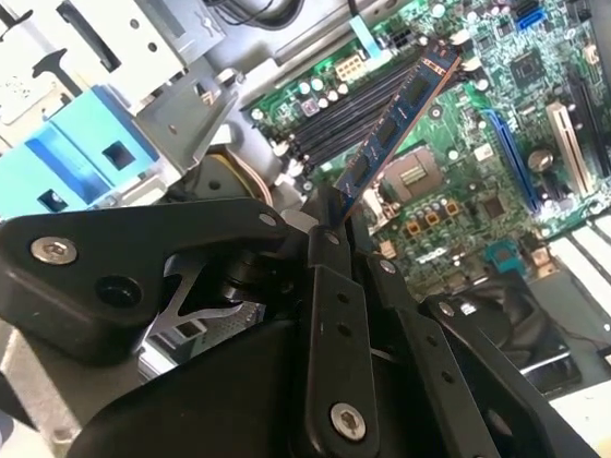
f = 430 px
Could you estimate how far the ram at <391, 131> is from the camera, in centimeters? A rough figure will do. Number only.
14
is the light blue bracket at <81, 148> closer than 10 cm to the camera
Nope
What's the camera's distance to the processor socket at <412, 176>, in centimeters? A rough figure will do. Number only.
36
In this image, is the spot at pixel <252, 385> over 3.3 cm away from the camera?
Yep
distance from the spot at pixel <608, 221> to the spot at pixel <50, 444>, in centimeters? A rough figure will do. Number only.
43
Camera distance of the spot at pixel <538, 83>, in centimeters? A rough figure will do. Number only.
32
